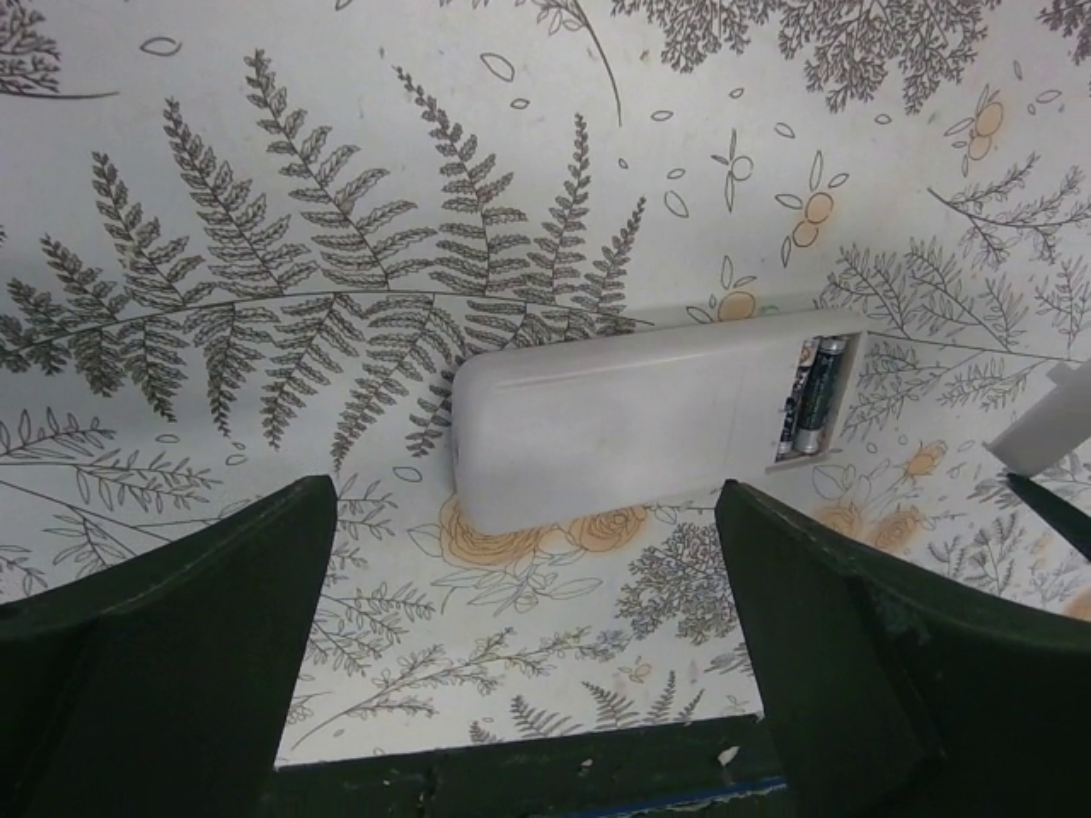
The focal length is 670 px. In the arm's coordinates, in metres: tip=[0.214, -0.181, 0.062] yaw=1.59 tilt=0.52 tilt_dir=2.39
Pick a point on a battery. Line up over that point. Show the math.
Battery: pixel (820, 387)
Where the gripper would land: (484, 430)
Gap right in the image ≈ 0.112 m
Gap up in the image ≈ -0.008 m (measured in the arm's xy plane; from this camera angle, the point appears above the landing spot)
Image right, in the arm's axes = (cos(yaw), sin(yaw)) = (cos(1.59), sin(1.59)) = (-0.019, 1.000)
Image up, in the arm's axes = (-sin(yaw), cos(yaw)) = (-1.000, -0.019)
Move = gap right · image right + gap up · image up = 0.112 · (-0.019, 1.000) + (-0.008) · (-1.000, -0.019) = (0.006, 0.112) m
Target = tip + move = (0.214, -0.181) + (0.006, 0.112) = (0.220, -0.069) m
Distance to move = √(0.006² + 0.112²) = 0.112 m
Lined up to begin with (within 0.02 m)? 0.112 ≥ 0.02, so no
